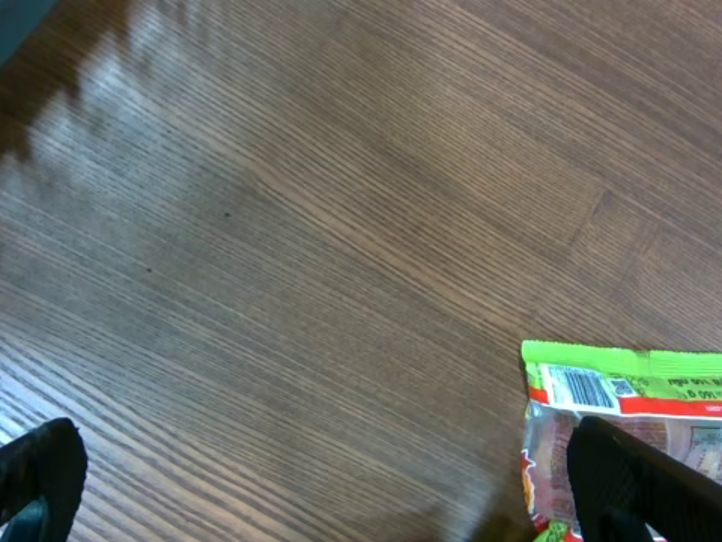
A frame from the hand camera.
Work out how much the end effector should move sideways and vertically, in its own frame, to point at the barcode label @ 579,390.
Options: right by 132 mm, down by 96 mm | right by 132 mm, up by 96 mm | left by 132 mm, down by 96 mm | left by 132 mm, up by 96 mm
right by 132 mm, down by 96 mm
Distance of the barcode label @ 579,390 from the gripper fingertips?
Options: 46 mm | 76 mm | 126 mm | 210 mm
210 mm
